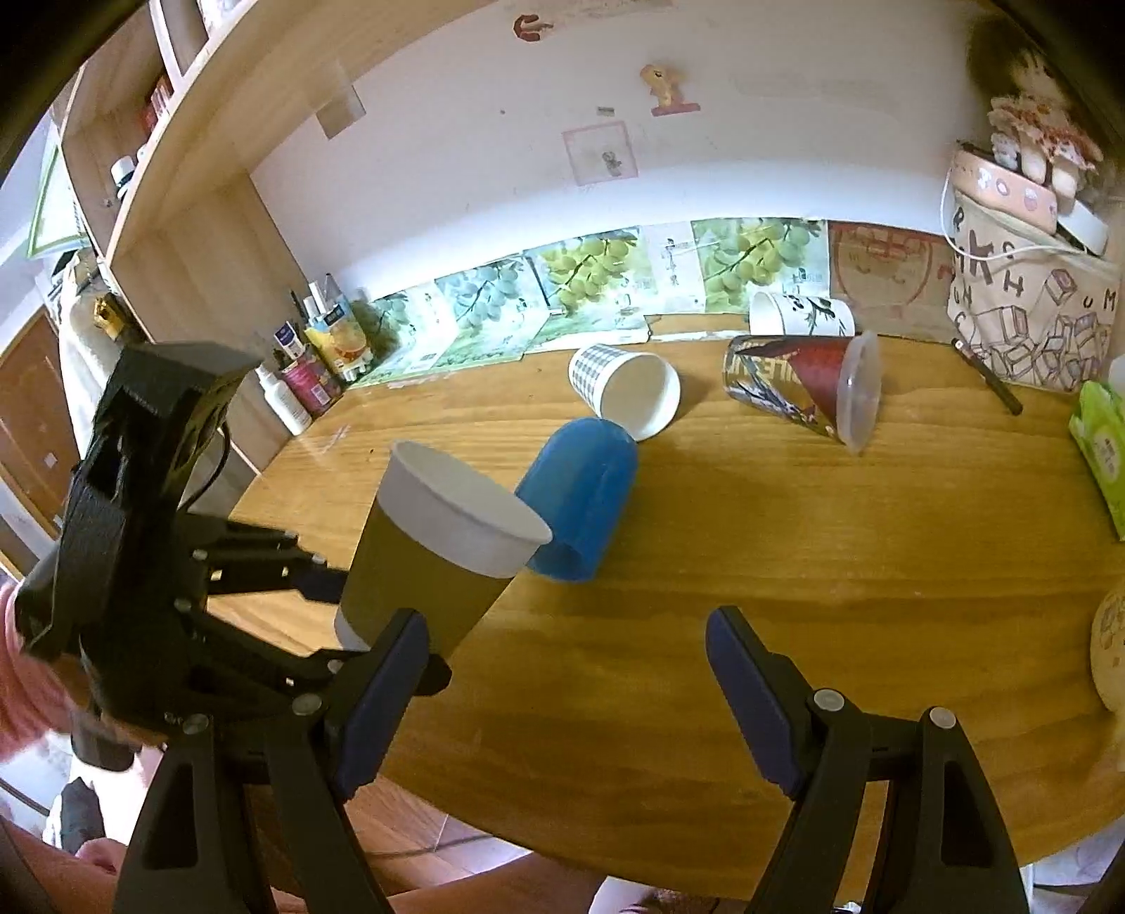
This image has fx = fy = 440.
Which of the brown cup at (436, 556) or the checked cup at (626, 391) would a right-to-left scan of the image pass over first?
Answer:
The checked cup
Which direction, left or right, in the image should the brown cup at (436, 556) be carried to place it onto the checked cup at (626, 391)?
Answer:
Right
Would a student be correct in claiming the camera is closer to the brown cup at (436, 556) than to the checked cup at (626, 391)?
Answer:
Yes
